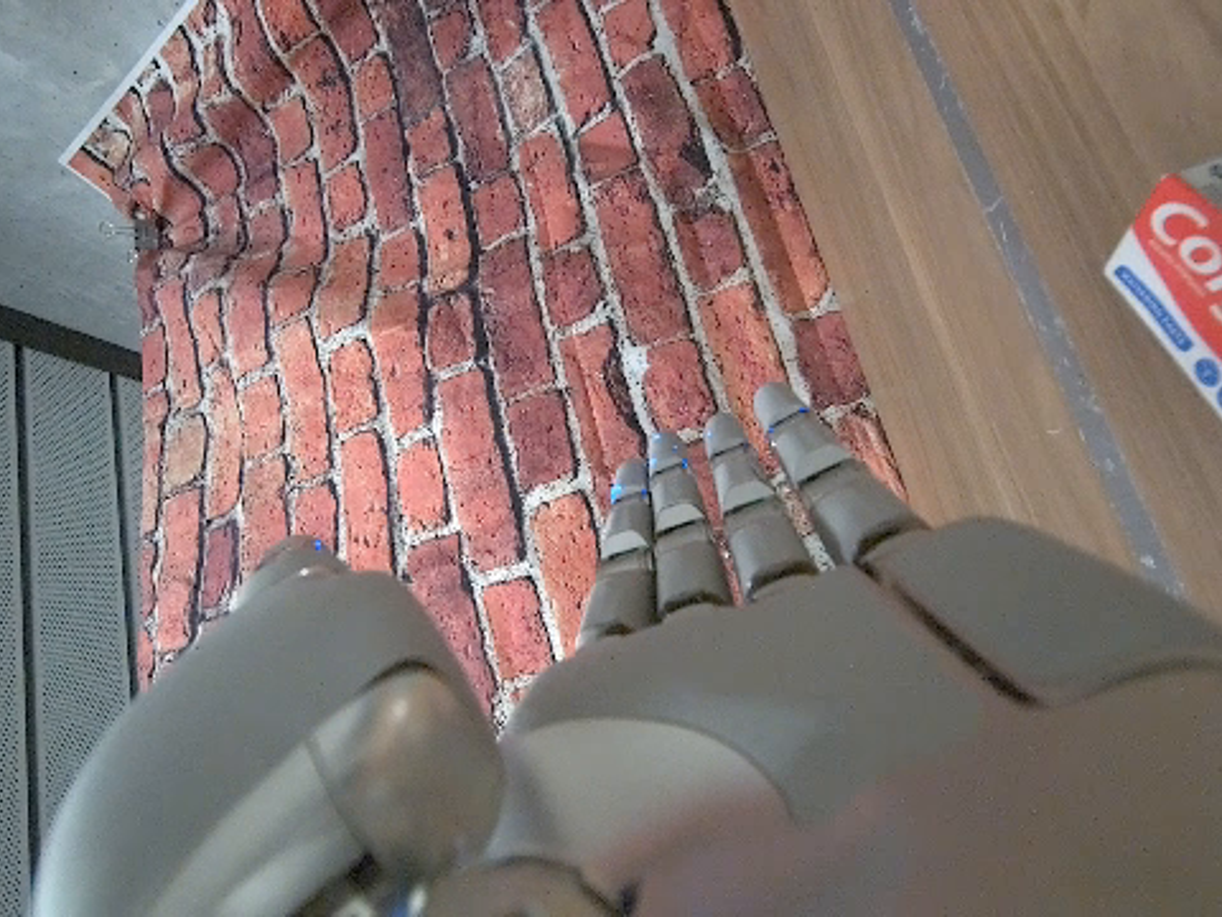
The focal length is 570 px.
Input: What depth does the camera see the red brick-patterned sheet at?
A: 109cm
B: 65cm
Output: B: 65cm
